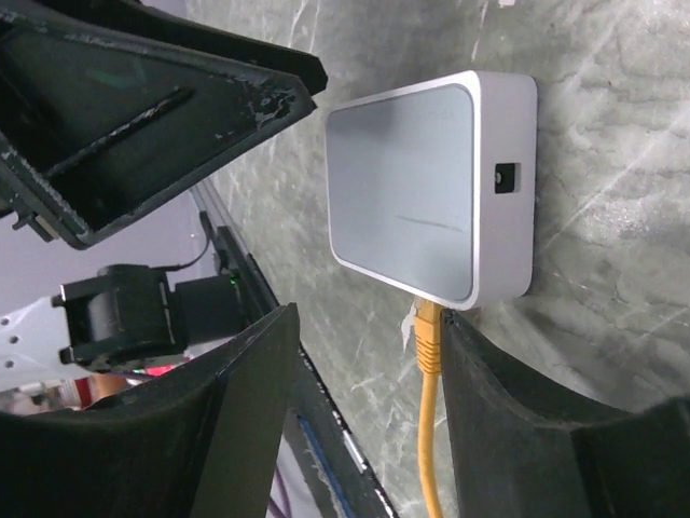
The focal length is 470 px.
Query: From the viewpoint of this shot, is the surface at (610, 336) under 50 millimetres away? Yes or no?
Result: No.
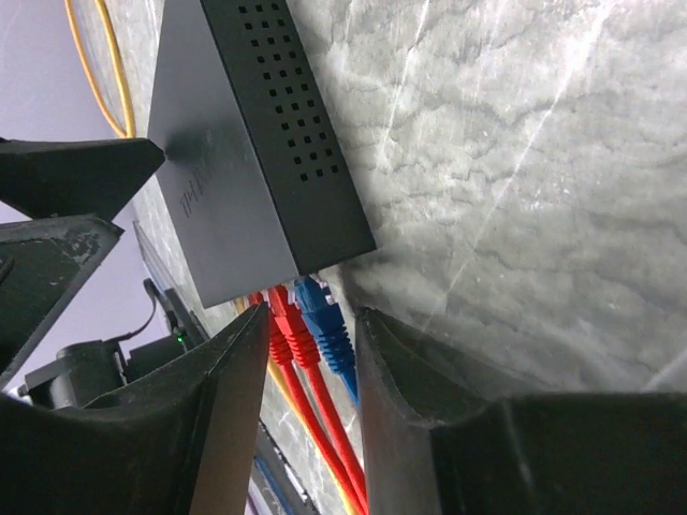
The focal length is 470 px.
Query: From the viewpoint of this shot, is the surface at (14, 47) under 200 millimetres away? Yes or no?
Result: No.
